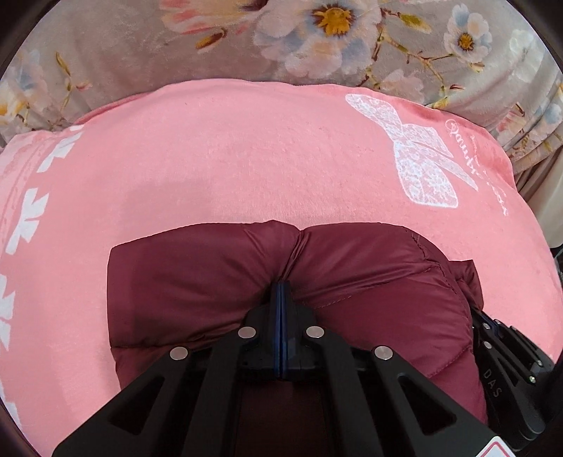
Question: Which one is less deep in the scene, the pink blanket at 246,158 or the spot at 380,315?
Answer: The spot at 380,315.

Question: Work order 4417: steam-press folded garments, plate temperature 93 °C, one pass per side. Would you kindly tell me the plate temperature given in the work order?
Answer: The plate temperature given is 93 °C.

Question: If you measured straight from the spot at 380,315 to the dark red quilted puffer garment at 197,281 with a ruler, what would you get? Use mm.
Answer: Roughly 91 millimetres.

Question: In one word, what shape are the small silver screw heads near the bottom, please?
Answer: Round

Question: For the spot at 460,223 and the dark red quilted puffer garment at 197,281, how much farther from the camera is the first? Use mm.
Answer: Roughly 104 millimetres.

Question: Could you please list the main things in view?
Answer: Dark red garment, pink cloth, floral fabric, black gripper

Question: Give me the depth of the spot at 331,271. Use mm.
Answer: Roughly 114 millimetres.

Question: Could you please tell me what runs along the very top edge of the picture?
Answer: It is a pale beige-grey fabric printed with flowers.

